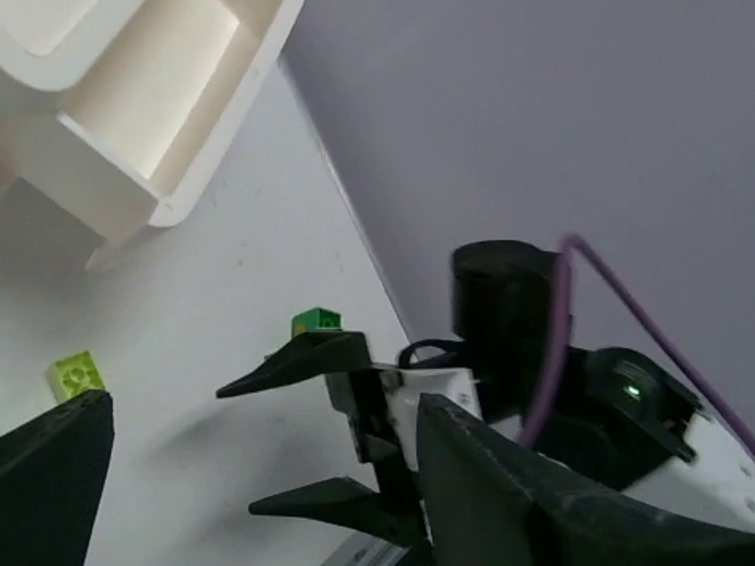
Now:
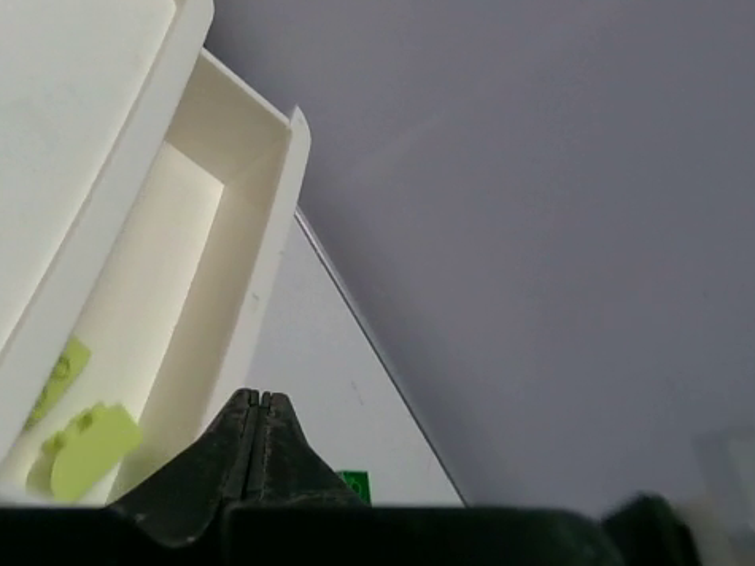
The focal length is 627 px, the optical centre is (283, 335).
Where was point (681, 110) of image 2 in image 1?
[629, 19]
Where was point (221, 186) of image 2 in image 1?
[236, 23]
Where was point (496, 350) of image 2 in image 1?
[464, 243]
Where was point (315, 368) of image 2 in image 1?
[303, 236]
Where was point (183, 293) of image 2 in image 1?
[198, 96]
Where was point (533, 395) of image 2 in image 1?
hidden
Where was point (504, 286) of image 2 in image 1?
[474, 183]
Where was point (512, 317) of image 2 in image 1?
[479, 211]
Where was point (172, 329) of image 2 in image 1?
[187, 118]
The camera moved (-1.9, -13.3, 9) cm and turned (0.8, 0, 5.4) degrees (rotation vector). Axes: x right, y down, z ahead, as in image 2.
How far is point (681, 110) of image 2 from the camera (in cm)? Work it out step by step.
Match in image 1: (629, 19)
Lens distortion: small
With the camera's turn undone = (629, 19) rotated by (-0.8, 0, -5.4) degrees = (596, -1)
Parallax in y = -1 - 110 = -111 px
Pixels from centre = -1 - 335 = -336 px
Depth = (focal length * move down - pixels from centre * move ahead) / parallax = (627 * (-13.3) - (-336) * 9) / (-111) = (-8339.1 - (-3024)) / (-111) = -5315.1 / (-111) = 47.9 cm
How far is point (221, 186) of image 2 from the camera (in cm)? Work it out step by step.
Match in image 1: (236, 23)
Lens distortion: small
With the camera's turn undone = (236, 23) rotated by (-0.8, 0, -5.4) degrees = (208, 40)
Parallax in y = 40 - 186 = -146 px
Pixels from centre = 40 - 335 = -295 px
Depth = (focal length * move down - pixels from centre * move ahead) / parallax = (627 * (-13.3) - (-295) * 9) / (-146) = (-8339.1 - (-2655)) / (-146) = -5684.1 / (-146) = 38.9 cm
